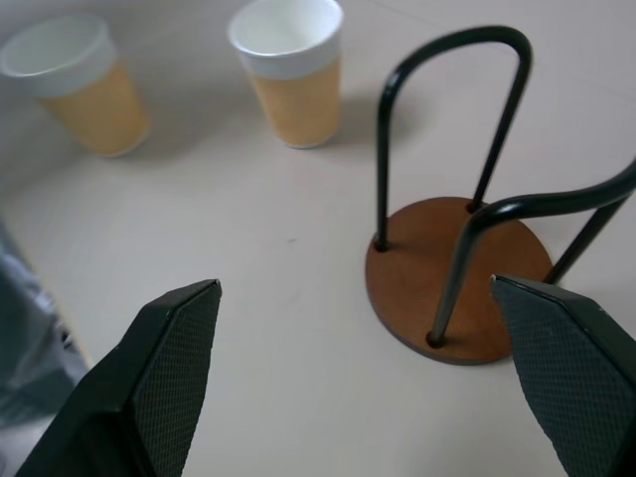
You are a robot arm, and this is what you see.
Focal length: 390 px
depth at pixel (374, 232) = 0.260m
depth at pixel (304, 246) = 0.259m
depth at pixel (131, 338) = 0.069m
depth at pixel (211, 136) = 0.324m
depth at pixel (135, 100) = 0.310m
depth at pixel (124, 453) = 0.058m
